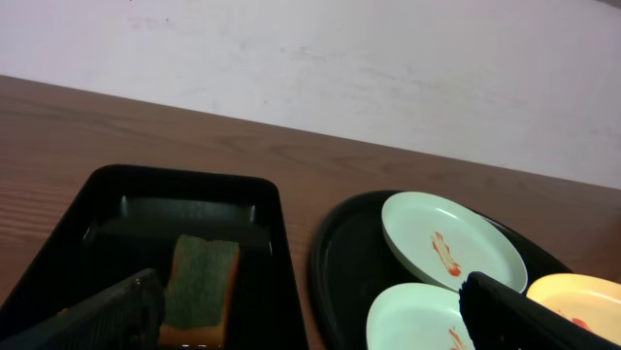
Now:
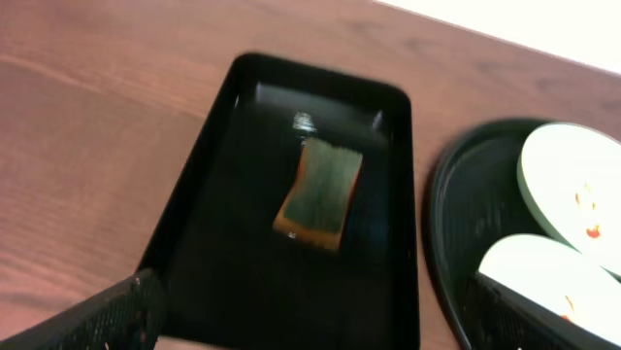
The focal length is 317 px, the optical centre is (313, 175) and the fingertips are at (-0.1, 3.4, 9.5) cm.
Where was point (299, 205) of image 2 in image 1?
[173, 305]
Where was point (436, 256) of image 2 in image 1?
[325, 319]
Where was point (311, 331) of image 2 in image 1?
out of view
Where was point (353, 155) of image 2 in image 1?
[228, 244]
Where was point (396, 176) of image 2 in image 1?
[276, 258]
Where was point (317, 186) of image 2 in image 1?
[192, 280]
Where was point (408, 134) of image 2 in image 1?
[280, 217]
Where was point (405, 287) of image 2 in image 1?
out of view
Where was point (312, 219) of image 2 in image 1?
[189, 316]
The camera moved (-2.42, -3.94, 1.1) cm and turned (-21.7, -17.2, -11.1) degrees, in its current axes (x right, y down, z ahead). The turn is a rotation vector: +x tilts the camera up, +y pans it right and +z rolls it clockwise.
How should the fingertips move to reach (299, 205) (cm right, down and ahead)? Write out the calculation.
Same point in image 1: (173, 305)
Lens distortion: small
Corrected for the turn = (173, 305) rotated by (21.7, 17.2, 11.1) degrees = (273, 157)
Shift in y = 157 - 205 = -48 px
Pixels from centre = 157 - 175 = -18 px
Depth = (focal length * move down - pixels from centre * move ahead) / shift = (317 * (-3.94) - (-18) * 1.1) / (-48) = (-1248.98 - (-19.8)) / (-48) = -1229.18 / (-48) = 25.6 cm
Right of the camera = (x - centre x) * depth / focal length = (299 - 313) * 25.6 / 317 = -1.1 cm
Down from the camera = (y - centre y) * depth / focal length = (205 - 175) * 25.6 / 317 = 2.4 cm
From the fingertips = (right, down, depth) - fingertips = (-1.1, 2.4, 25.6) - (-0.1, 3.4, 9.5) = (-1.0, -1.0, 16.1) cm
Is that point where the fingertips would close? no
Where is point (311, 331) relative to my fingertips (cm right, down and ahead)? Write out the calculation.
Same point in image 1: out of view, so can't triangulate
Depth ~ 22.9 cm
Right of the camera = (x - centre x) * depth / focal length = (311 - 313) * 22.9 / 317 = -0.1 cm
Down from the camera = (y - centre y) * depth / focal length = (331 - 175) * 22.9 / 317 = 11.3 cm
From the fingertips = (right, down, depth) - fingertips = (-0.1, 11.3, 22.9) - (-0.1, 3.4, 9.5) = (0.0, 7.9, 13.4) cm
Is that point where the fingertips would close? no
